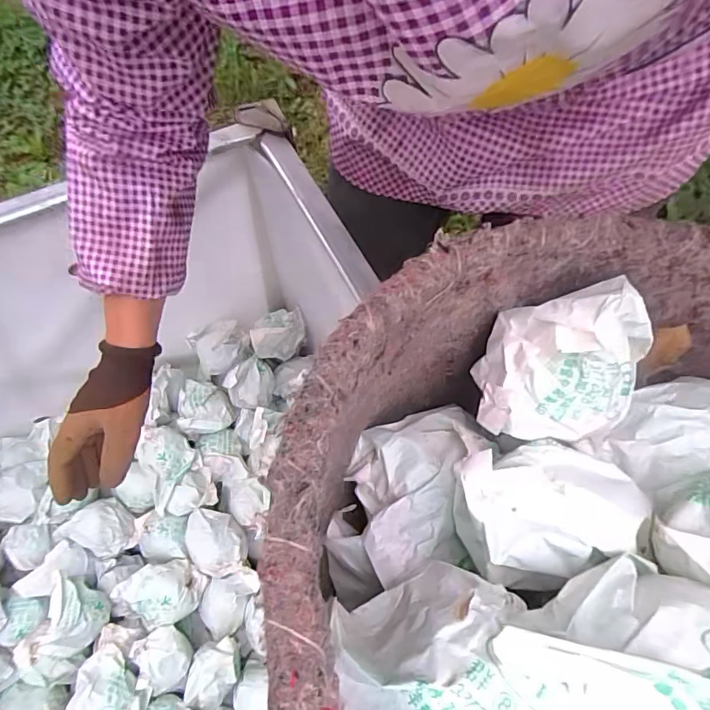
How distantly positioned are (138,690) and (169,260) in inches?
25.41

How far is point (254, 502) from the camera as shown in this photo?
0.802m

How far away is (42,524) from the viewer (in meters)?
0.772

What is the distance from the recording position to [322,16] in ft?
0.693

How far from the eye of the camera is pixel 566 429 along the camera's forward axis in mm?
287

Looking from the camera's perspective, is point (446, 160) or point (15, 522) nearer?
point (446, 160)

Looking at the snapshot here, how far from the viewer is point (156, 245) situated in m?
0.426

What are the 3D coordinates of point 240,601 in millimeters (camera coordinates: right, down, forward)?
(-191, 407, 748)

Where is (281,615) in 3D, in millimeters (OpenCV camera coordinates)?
(-26, 90, 157)

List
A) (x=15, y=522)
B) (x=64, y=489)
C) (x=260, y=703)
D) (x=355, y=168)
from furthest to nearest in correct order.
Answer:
(x=15, y=522) → (x=260, y=703) → (x=355, y=168) → (x=64, y=489)

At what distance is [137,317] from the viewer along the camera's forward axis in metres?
0.471

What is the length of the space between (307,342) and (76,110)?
0.612 m

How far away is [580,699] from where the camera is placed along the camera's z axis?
195 mm

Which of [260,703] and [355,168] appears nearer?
[355,168]

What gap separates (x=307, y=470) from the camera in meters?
0.183

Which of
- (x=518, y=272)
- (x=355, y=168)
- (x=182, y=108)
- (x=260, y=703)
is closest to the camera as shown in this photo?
(x=518, y=272)

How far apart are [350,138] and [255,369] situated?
0.422 metres

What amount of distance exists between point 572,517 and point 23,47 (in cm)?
215.0

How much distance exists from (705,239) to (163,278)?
1.305ft

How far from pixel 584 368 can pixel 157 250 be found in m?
0.353

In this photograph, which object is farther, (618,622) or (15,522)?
(15,522)

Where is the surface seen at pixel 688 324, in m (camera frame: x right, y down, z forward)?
(0.199, -0.016, 0.317)

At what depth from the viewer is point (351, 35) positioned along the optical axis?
0.217m
